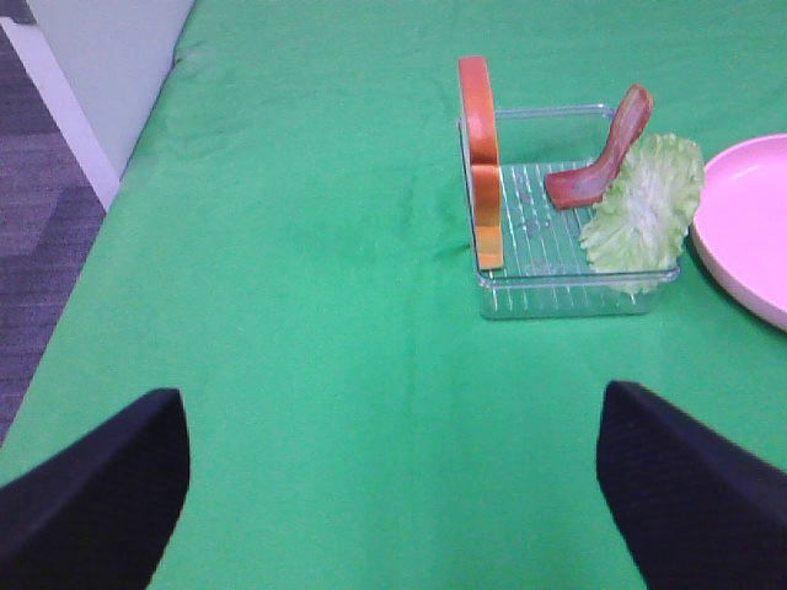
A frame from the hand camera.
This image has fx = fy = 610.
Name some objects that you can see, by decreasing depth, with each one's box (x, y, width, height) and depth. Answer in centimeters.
pink plate: [692, 134, 95, 197]; 46.9 cm
green lettuce leaf: [580, 134, 125, 139]; 44.6 cm

